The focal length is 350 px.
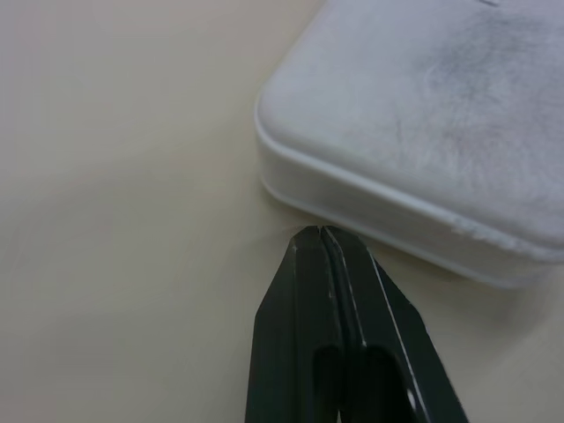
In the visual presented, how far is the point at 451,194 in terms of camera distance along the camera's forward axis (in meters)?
0.075

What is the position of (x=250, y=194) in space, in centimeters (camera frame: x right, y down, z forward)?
(-1.0, -0.6, 11.5)

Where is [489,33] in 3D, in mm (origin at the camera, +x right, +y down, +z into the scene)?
(60, -52, 99)

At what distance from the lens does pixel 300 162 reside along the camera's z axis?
0.280 feet

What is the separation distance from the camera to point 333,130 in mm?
83

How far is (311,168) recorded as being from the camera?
85 mm

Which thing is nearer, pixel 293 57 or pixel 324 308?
pixel 324 308

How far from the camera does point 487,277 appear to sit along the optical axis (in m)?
0.090

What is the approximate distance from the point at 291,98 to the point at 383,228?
4.1 centimetres

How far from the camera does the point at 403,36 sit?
0.099m

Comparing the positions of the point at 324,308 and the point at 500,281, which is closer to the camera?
the point at 324,308

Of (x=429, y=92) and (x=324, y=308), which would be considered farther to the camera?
(x=429, y=92)

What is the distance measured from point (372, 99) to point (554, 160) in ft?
0.145

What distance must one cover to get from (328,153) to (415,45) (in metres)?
0.045

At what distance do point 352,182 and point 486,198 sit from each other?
0.028 metres

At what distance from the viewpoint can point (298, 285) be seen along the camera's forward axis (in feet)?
0.212

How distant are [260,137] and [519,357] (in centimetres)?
9.1

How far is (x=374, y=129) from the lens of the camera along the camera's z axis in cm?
8.4

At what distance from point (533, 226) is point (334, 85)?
57 millimetres

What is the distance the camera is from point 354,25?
10.3 centimetres

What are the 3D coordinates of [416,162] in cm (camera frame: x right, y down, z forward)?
(3.0, -1.1, 7.9)
